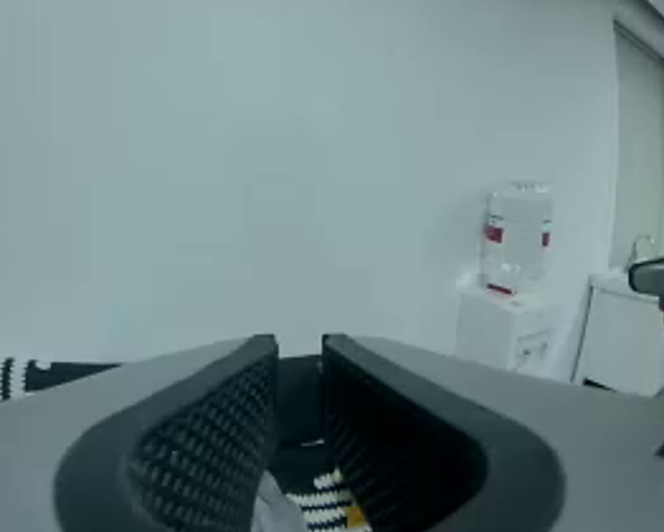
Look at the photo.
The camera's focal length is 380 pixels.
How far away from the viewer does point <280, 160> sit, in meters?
1.165 m
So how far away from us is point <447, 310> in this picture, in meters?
1.656 m
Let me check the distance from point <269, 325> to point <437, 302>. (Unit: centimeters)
71.2 cm
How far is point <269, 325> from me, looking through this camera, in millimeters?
1298 mm
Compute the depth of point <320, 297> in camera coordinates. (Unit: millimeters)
1357 mm
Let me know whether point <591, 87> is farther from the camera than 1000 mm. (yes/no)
yes
